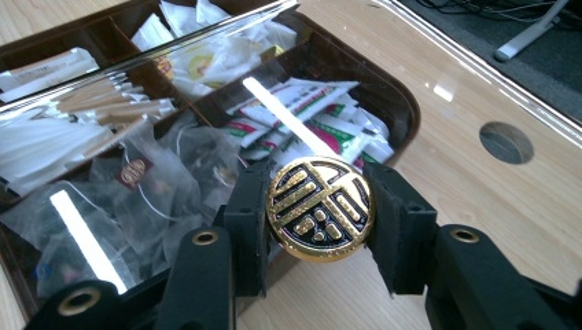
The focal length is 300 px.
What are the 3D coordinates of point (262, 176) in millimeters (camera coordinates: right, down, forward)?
(-9, 4, 93)

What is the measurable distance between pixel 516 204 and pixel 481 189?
1.17 inches

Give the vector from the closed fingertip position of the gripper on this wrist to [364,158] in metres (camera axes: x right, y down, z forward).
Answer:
(0.042, -0.011, 0.092)

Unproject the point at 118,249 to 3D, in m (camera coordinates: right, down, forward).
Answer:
(-0.091, 0.045, 0.157)

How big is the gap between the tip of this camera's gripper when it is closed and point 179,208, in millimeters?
94

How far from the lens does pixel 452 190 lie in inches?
9.84

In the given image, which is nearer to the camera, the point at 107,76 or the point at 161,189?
the point at 161,189

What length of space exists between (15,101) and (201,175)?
164 millimetres

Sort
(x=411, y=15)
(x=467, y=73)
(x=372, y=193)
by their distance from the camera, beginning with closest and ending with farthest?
(x=372, y=193), (x=467, y=73), (x=411, y=15)

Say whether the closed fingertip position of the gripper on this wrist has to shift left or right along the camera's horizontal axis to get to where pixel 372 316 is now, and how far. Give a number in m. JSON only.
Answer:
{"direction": "right", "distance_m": 0.046}

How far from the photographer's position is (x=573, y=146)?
0.281m

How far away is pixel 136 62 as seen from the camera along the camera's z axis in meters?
0.251

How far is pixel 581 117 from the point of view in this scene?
1.188 m

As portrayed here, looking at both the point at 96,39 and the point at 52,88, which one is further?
the point at 96,39

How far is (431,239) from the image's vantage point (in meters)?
0.072

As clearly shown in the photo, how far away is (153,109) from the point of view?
20.8 cm

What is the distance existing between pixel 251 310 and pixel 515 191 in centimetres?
23.6

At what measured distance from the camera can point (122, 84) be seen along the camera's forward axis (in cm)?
24.2

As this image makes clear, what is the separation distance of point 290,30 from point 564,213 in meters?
0.280

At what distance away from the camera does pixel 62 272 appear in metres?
0.156

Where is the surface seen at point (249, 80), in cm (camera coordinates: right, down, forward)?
(-3.3, -6.8, 24.0)

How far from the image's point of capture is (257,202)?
7.6cm

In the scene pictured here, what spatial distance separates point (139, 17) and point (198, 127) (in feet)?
0.485

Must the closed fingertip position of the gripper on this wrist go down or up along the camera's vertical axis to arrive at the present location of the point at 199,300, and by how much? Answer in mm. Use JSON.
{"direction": "down", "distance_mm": 16}

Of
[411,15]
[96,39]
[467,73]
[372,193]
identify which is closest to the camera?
[372,193]

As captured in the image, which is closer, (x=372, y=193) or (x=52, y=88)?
(x=372, y=193)

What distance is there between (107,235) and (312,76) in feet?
0.688
